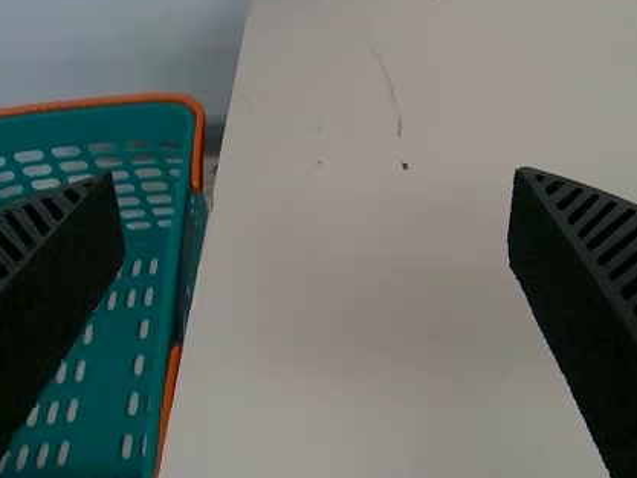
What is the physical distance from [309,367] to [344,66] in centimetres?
24.0

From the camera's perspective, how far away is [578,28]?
45.7cm

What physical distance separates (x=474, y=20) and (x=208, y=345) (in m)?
0.332

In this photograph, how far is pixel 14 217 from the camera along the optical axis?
0.109 m

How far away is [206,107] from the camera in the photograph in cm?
71.8

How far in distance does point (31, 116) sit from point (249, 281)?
0.304 meters

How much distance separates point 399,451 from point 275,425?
0.209ft

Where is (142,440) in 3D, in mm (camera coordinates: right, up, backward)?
(-150, -172, -540)

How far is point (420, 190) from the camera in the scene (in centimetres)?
38.5

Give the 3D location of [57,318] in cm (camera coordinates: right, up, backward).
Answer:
(-4.6, -1.4, -10.9)

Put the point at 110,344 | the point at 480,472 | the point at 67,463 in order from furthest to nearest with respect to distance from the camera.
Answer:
the point at 110,344, the point at 67,463, the point at 480,472

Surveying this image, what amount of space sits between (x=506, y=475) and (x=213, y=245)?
0.210 metres

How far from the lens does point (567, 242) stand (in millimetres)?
97

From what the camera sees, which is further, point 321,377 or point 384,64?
point 384,64

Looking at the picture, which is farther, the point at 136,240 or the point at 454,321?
the point at 136,240

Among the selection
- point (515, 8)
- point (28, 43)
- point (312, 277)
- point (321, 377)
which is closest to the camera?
point (321, 377)

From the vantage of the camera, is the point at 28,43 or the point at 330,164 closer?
the point at 330,164

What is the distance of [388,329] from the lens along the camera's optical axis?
1.105 feet

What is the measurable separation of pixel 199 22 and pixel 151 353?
337 millimetres

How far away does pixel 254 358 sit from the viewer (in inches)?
13.24

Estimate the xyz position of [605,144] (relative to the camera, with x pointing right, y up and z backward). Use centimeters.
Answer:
(19.6, 6.4, -39.1)

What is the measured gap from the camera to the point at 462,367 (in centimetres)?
32.1

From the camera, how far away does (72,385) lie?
1.880 feet
